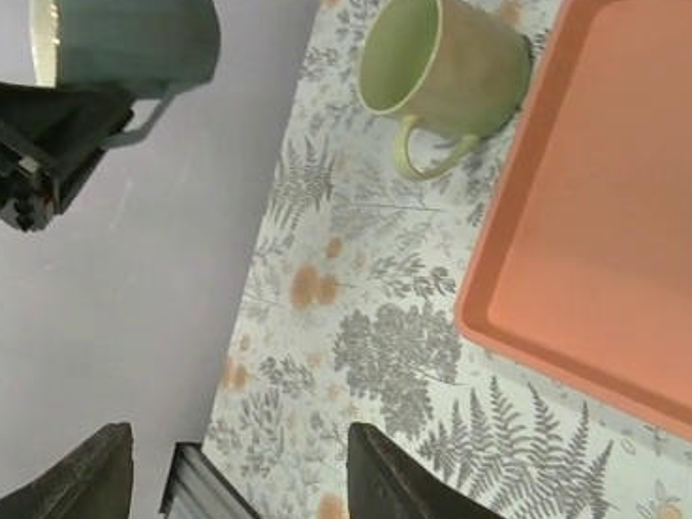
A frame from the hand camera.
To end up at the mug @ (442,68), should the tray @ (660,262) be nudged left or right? left
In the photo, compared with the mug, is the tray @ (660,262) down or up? down
